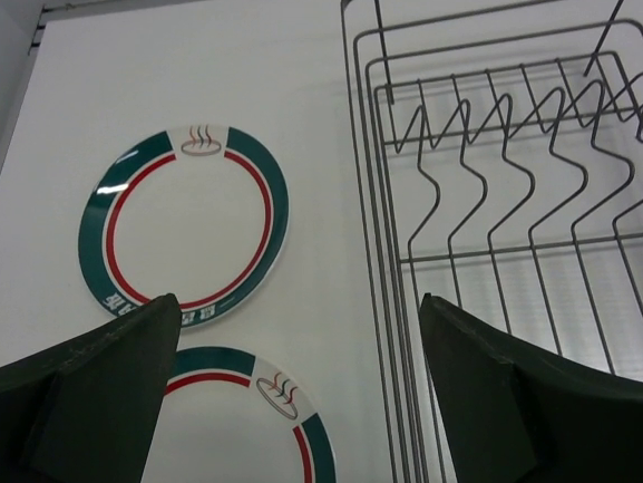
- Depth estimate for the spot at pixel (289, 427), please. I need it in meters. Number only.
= 0.319
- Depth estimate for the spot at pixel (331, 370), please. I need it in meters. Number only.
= 0.336
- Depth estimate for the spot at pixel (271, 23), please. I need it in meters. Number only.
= 0.489
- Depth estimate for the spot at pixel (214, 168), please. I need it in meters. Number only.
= 0.420
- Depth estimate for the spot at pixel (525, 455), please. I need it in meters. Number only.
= 0.075
